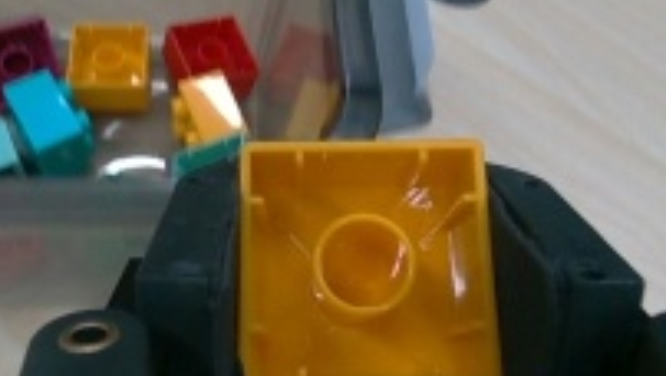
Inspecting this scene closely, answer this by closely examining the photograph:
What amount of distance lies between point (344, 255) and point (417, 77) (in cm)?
11.1

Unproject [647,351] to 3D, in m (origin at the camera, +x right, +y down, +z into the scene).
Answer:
(0.029, 0.015, 0.068)

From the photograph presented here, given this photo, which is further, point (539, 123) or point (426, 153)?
point (539, 123)

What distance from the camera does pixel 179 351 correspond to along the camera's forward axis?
2.77 inches

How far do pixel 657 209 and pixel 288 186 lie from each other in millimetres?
298

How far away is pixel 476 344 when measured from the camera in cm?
8.4

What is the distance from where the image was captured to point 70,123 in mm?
265

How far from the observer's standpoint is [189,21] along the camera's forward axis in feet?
1.061

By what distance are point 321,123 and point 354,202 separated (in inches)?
4.31

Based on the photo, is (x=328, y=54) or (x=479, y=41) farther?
(x=479, y=41)

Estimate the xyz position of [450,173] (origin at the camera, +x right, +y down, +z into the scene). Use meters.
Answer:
(0.014, -0.002, 0.090)

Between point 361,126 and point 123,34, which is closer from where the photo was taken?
point 361,126

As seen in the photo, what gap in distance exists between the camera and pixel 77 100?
286 mm

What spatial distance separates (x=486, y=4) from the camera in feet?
1.255

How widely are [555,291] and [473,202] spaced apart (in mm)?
20

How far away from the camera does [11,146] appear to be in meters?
0.256

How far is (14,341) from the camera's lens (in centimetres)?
26.2
